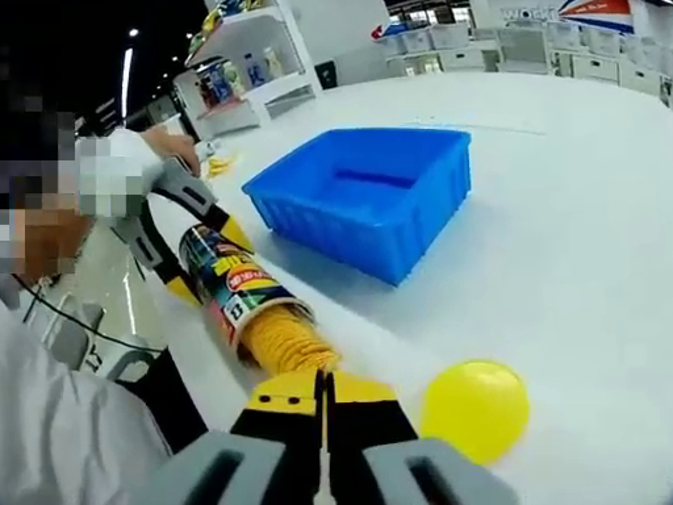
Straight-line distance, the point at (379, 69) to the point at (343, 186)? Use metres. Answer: 2.685
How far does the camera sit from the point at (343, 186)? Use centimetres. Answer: 38.8
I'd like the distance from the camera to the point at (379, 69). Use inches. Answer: 93.0
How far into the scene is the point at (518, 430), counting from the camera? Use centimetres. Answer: 11.0
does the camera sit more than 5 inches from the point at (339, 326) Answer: yes
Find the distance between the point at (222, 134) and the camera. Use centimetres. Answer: 135.4
